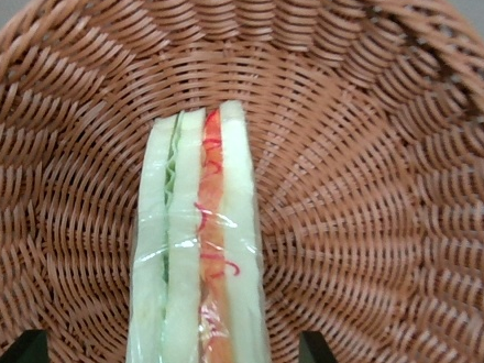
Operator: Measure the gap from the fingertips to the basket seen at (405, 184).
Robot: Around 0.147 m to the basket.
